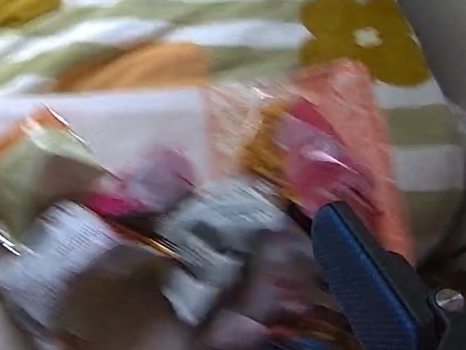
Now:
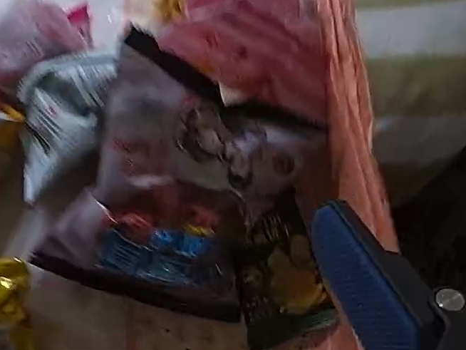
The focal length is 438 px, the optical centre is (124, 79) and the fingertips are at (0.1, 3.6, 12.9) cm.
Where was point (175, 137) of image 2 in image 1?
[313, 276]
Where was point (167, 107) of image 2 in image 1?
[310, 257]
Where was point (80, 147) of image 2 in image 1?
[231, 280]
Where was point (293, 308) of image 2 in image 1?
out of view
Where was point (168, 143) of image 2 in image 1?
[307, 279]
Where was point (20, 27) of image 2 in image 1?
[163, 175]
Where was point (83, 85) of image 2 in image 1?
[233, 233]
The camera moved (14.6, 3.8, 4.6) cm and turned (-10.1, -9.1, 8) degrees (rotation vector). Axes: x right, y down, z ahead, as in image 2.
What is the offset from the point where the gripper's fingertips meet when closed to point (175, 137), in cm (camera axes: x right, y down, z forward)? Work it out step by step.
Match in image 1: (313, 276)
Lens distortion: too large to triangulate
Estimated depth ≈ 18.4 cm
Right of the camera = (x - centre x) · depth / focal length = (175 - 124) · 18.4 / 438 = 2.1 cm
Down from the camera = (y - centre y) · depth / focal length = (137 - 79) · 18.4 / 438 = 2.4 cm
Offset = (right, down, depth) - fingertips = (2.1, 2.4, 18.4) - (0.1, 3.6, 12.9) = (2.0, -1.2, 5.5) cm
Is that point where the fingertips would close? no
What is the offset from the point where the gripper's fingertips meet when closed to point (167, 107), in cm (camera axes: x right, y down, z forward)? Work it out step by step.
Match in image 1: (310, 257)
Lens distortion: too large to triangulate
Estimated depth ≈ 18.7 cm
Right of the camera = (x - centre x) · depth / focal length = (167 - 124) · 18.7 / 438 = 1.8 cm
Down from the camera = (y - centre y) · depth / focal length = (107 - 79) · 18.7 / 438 = 1.2 cm
Offset = (right, down, depth) - fingertips = (1.8, 1.2, 18.7) - (0.1, 3.6, 12.9) = (1.7, -2.4, 5.8) cm
Is that point where the fingertips would close? no
